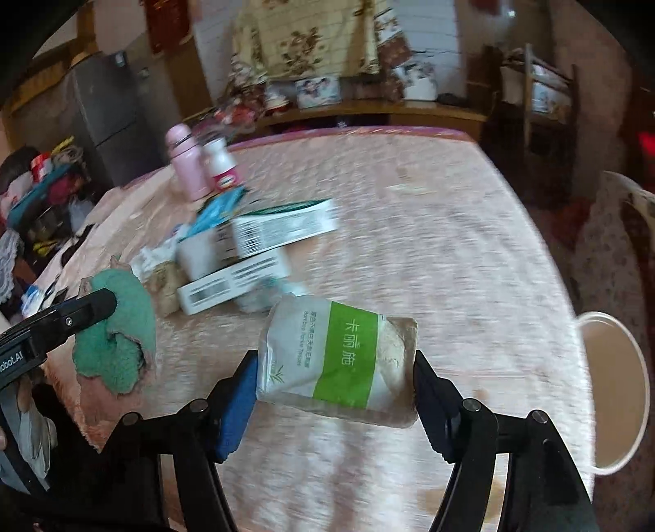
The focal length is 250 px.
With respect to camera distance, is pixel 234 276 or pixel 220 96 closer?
pixel 234 276

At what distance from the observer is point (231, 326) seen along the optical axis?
0.224m

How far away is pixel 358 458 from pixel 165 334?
0.225m

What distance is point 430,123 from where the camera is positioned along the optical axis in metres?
1.048

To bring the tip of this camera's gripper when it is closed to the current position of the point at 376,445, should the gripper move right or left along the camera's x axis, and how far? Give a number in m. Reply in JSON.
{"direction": "right", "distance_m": 0.030}

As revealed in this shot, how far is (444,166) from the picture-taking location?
0.387m

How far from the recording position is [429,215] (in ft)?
0.955

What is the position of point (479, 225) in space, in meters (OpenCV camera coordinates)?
(0.187, -0.081, 0.269)

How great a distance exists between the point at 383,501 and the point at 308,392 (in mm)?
101

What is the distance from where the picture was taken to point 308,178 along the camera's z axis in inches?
16.04

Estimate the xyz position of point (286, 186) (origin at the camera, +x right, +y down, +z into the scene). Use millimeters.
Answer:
(-74, -176, 397)

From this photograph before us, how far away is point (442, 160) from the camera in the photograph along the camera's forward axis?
40.7cm

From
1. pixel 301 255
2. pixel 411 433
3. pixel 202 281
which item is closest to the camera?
pixel 411 433

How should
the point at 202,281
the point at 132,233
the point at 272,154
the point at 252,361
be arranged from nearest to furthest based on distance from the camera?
the point at 252,361 → the point at 202,281 → the point at 132,233 → the point at 272,154

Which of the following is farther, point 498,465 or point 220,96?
point 220,96

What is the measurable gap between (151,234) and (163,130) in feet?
6.536

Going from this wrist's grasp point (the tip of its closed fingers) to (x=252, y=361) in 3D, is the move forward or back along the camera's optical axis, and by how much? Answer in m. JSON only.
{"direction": "back", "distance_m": 0.028}

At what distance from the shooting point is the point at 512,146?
908 mm

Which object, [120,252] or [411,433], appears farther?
[120,252]

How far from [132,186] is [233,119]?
783 millimetres

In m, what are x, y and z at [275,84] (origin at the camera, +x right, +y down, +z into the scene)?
(-0.340, -1.292, 1.163)

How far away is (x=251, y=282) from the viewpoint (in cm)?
20.7

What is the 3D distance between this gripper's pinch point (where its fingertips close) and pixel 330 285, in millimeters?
118

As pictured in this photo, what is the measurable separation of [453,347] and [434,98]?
1.621 metres

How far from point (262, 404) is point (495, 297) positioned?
8.75 inches

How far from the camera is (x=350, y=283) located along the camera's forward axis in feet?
0.781

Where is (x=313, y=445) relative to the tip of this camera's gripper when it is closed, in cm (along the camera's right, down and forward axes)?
(-1.2, 6.9, 1.9)
